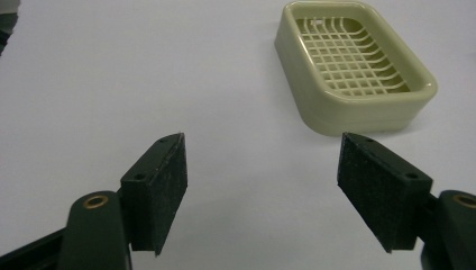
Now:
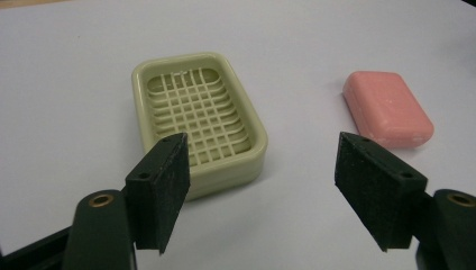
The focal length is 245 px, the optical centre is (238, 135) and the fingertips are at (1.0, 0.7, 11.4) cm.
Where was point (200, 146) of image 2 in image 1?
[352, 86]
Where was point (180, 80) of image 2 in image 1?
[321, 26]
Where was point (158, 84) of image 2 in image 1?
[302, 27]
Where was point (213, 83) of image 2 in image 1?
[356, 34]
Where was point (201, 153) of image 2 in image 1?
[355, 91]
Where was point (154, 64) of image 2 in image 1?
[302, 4]
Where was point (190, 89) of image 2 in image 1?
[332, 36]
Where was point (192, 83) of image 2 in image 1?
[334, 31]
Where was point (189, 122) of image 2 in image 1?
[338, 62]
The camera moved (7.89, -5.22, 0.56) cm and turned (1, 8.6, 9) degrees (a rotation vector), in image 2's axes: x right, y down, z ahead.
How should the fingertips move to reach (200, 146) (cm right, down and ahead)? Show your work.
Match in image 1: (352, 86)
Lens distortion: small
Corrected for the turn = (352, 86) rotated by (-1, -8.6, -9) degrees = (302, 79)
Disparity in x = 302 - 200 = 102 px
Pixels from centre = 302 - 238 = 64 px
Depth = (focal length * move right - pixels from centre * move ahead) / disparity = (245 * 7.89 - 64 * 0.56) / 102 = (1933.05 - 35.84) / 102 = 1897.21 / 102 = 18.6 cm
Right of the camera = (x - centre x) * depth / focal length = (200 - 238) * 18.6 / 245 = -2.9 cm
Down from the camera = (y - centre y) * depth / focal length = (146 - 135) * 18.6 / 245 = 0.8 cm
Offset = (right, down, depth) - fingertips = (-2.9, 0.8, 18.6) - (1.0, 0.7, 11.4) = (-3.9, 0.1, 7.2) cm
Between the fingers? no
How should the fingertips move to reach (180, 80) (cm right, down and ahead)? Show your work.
Match in image 1: (321, 26)
Lens distortion: small
Corrected for the turn = (321, 26) rotated by (-1, -8.6, -9) degrees = (265, 26)
Disparity in x = 265 - 180 = 85 px
Pixels from centre = 265 - 238 = 27 px
Depth = (focal length * move right - pixels from centre * move ahead) / disparity = (245 * 7.89 - 27 * 0.56) / 85 = (1933.05 - 15.12) / 85 = 1917.93 / 85 = 22.6 cm
Right of the camera = (x - centre x) * depth / focal length = (180 - 238) * 22.6 / 245 = -5.4 cm
Down from the camera = (y - centre y) * depth / focal length = (80 - 135) * 22.6 / 245 = -5.1 cm
Offset = (right, down, depth) - fingertips = (-5.4, -5.1, 22.6) - (1.0, 0.7, 11.4) = (-6.4, -5.8, 11.2) cm
Between the fingers? no
